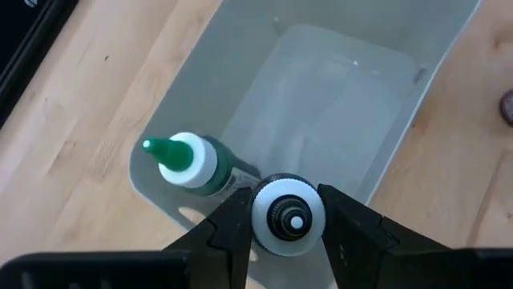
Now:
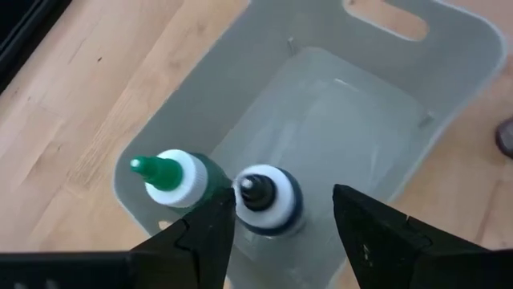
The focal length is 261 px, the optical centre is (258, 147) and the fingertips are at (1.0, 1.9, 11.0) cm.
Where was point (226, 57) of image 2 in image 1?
[220, 42]
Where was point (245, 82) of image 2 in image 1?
[242, 65]
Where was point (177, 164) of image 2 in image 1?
[187, 145]
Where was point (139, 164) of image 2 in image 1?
[150, 145]
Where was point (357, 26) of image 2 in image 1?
out of view
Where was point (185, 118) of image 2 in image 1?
[188, 103]
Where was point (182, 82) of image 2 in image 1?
[181, 68]
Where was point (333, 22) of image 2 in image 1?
out of view
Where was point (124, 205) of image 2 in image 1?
[141, 192]
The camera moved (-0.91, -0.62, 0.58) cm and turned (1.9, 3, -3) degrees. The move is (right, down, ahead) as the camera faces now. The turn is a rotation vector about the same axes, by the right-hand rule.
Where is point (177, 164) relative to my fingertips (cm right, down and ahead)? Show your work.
Match in image 1: (187, 145)
Lens distortion: small
Corrected for the turn = (187, 145) rotated by (-1.9, -3, 3) degrees = (172, 150)
Shift in y = 150 − 164 = -14 px
Pixels from centre = 150 − 147 = 3 px
Depth = (focal length × move down − pixels from centre × move ahead) ÷ shift = (261 × (-0.62) − 3 × 0.58) ÷ (-14) = (-161.82 − 1.74) ÷ (-14) = -163.56 ÷ (-14) = 11.7 cm
Right of the camera = (x − centre x) × depth ÷ focal length = (177 − 258) × 11.7 ÷ 261 = -3.6 cm
Down from the camera = (y − centre y) × depth ÷ focal length = (164 − 147) × 11.7 ÷ 261 = 0.8 cm
Offset = (right, down, depth) − fingertips = (-3.6, 0.8, 11.7) − (1.0, 1.9, 11.0) = (-4.6, -1.1, 0.7) cm
Between the fingers? maybe
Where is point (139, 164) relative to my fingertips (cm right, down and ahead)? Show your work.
Match in image 1: (150, 145)
Lens distortion: small
Corrected for the turn = (150, 145) rotated by (-1.9, -3, 3) degrees = (134, 148)
Shift in y = 148 − 164 = -16 px
Pixels from centre = 148 − 147 = 1 px
Depth = (focal length × move down − pixels from centre × move ahead) ÷ shift = (261 × (-0.62) − 1 × 0.58) ÷ (-16) = (-161.82 − 0.58) ÷ (-16) = -162.4 ÷ (-16) = 10.2 cm
Right of the camera = (x − centre x) × depth ÷ focal length = (139 − 258) × 10.2 ÷ 261 = -4.7 cm
Down from the camera = (y − centre y) × depth ÷ focal length = (164 − 147) × 10.2 ÷ 261 = 0.7 cm
Offset = (right, down, depth) − fingertips = (-4.7, 0.7, 10.2) − (1.0, 1.9, 11.0) = (-5.7, -1.2, -0.8) cm
Between the fingers? no
